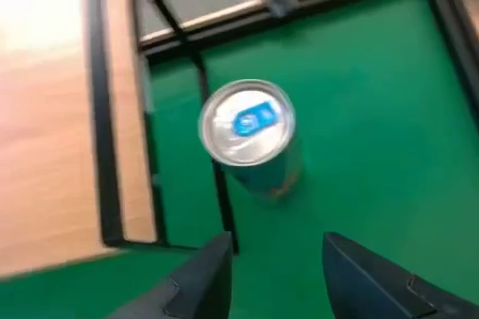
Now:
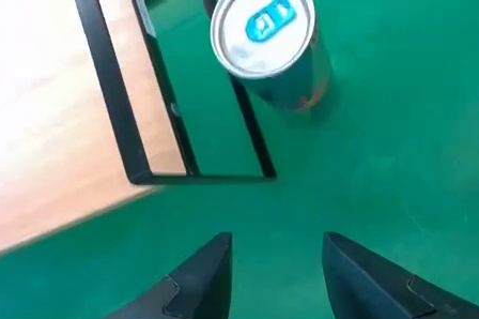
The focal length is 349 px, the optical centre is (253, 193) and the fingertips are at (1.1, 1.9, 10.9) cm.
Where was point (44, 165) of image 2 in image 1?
[12, 210]
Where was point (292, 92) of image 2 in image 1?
[266, 181]
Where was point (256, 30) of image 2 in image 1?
[240, 126]
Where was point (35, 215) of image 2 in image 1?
out of view
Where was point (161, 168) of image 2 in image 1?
[133, 232]
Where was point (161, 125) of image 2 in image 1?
[141, 192]
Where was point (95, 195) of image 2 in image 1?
[60, 247]
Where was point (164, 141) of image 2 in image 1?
[140, 208]
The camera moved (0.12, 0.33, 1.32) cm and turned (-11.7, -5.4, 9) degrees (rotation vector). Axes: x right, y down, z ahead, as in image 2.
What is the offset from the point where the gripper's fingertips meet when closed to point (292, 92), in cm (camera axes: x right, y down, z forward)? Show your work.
In image 1: (266, 181)
Lens distortion: small, but the shift is too small to rely on once the turn is undone
Estimated depth ~ 19.6 cm
Right of the camera = (x - centre x) * depth / focal length = (292 - 253) * 19.6 / 349 = 2.2 cm
Down from the camera = (y - centre y) * depth / focal length = (92 - 193) * 19.6 / 349 = -5.7 cm
From the fingertips = (right, down, depth) - fingertips = (2.2, -5.7, 19.6) - (1.1, 1.9, 10.9) = (1.1, -7.6, 8.7) cm
Would the fingertips close on that exact spot? no
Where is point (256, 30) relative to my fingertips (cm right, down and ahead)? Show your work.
In image 1: (240, 126)
Lens distortion: small
With the camera's turn undone = (240, 126) rotated by (11.7, 5.4, -9) degrees = (256, 49)
Shift in y = 49 - 30 = 19 px
Pixels from centre = 49 - 193 = -144 px
Depth = (focal length * move down - pixels from centre * move ahead) / shift = (349 * 0.33 - (-144) * 1.32) / 19 = (115.17 - (-190.08)) / 19 = 305.25 / 19 = 16.1 cm
Right of the camera = (x - centre x) * depth / focal length = (256 - 253) * 16.1 / 349 = 0.1 cm
Down from the camera = (y - centre y) * depth / focal length = (30 - 193) * 16.1 / 349 = -7.5 cm
From the fingertips = (right, down, depth) - fingertips = (0.1, -7.5, 16.1) - (1.1, 1.9, 10.9) = (-1.0, -9.4, 5.2) cm
Would the fingertips close on that exact spot? no
